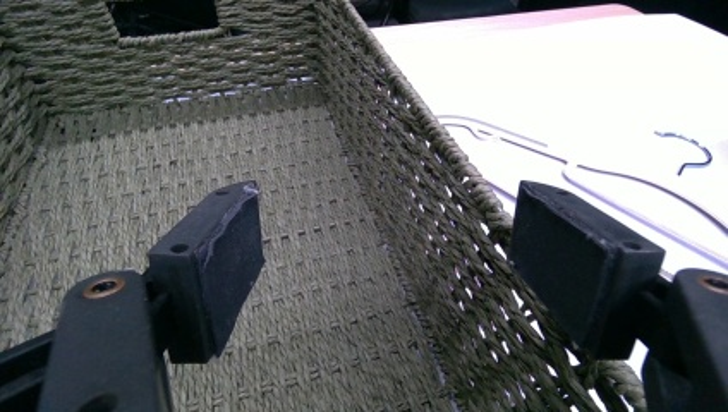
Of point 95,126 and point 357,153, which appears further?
point 95,126

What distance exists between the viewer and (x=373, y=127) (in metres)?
0.242

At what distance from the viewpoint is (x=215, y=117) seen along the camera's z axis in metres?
0.341

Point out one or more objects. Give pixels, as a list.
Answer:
- hanger [601,175]

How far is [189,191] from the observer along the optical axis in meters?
0.282

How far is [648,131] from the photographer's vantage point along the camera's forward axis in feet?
1.265

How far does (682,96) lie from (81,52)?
0.623 metres

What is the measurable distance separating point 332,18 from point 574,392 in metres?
0.282

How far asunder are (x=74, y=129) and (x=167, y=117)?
0.075 meters

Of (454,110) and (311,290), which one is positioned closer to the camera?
(311,290)

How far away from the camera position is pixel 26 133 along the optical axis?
0.951 ft

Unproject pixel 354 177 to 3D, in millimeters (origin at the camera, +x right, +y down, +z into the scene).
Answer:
(-6, -22, 302)

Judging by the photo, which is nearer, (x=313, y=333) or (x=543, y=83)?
(x=313, y=333)

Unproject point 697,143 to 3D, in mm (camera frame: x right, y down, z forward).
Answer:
(344, -63, 377)

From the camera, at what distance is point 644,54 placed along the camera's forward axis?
50.6 cm

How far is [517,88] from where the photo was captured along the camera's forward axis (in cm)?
42.6

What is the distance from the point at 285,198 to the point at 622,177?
301 millimetres

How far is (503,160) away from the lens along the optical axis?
34.2 cm
